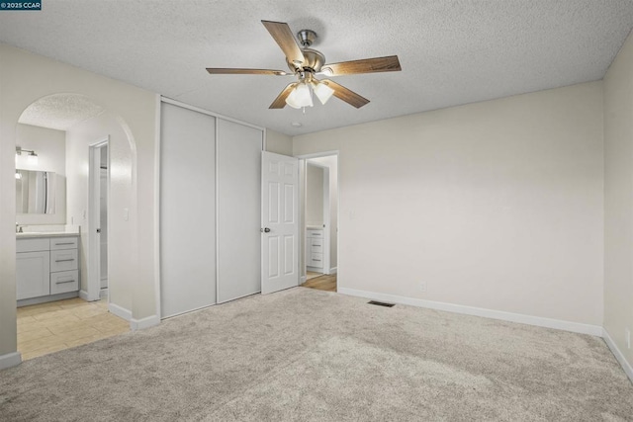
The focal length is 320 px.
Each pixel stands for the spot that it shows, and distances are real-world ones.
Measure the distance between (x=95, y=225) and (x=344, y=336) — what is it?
3567mm

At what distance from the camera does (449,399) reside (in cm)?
195

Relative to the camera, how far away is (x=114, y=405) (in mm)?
1897

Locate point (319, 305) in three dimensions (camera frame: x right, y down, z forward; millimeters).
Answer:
(43, 1184, 3957)

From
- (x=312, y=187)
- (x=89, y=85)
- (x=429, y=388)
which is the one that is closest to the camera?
(x=429, y=388)

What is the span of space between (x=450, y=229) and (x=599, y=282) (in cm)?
140

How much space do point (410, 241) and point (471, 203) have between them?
85cm

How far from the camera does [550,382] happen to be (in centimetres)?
215

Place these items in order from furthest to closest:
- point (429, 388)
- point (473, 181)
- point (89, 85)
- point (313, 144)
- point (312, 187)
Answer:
point (312, 187), point (313, 144), point (473, 181), point (89, 85), point (429, 388)

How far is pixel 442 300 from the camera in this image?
3.81 meters

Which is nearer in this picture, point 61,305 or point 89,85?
point 89,85

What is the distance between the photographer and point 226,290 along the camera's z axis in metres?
4.12

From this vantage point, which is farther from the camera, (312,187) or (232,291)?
(312,187)

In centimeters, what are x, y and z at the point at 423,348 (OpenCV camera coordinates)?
(91, 117, 271)

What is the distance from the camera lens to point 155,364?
7.92 feet

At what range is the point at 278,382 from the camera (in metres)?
2.14

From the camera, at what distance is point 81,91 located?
279 centimetres

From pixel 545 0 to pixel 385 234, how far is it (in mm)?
2870

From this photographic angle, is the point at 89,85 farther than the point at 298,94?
Yes

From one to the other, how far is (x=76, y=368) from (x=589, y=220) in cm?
458

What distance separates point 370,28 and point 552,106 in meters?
2.26

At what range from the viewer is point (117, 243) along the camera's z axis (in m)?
3.61

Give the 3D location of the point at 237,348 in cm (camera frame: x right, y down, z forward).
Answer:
(-67, 117, 270)
